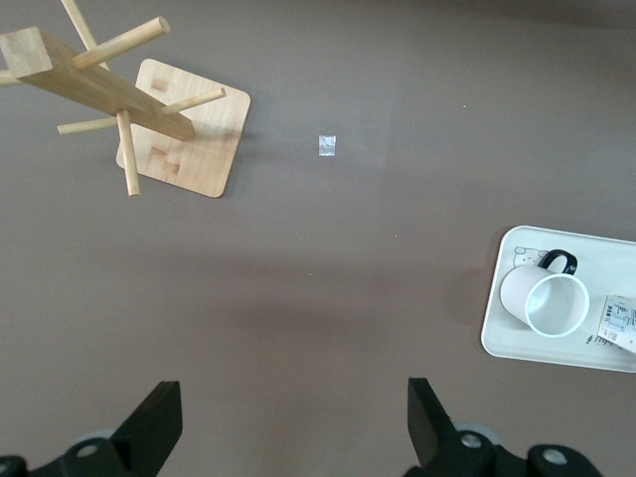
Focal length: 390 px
Camera-to-spot at <528, 145> range? A rough figure will do. Reply in plain English. -> About 23 in from the camera.
Please estimate how far the spot at <104, 372> lies from the spot at <528, 145>. A rough figure will do. Reply in plain English. -> They're about 30 in apart.
Does the spot at <104, 372> sit beyond the 10 in mark from the camera? Yes or no? -> yes
How far back from the lens is the spot at <549, 49>? A rough figure will do. Reply in plain English. -> About 22 in.
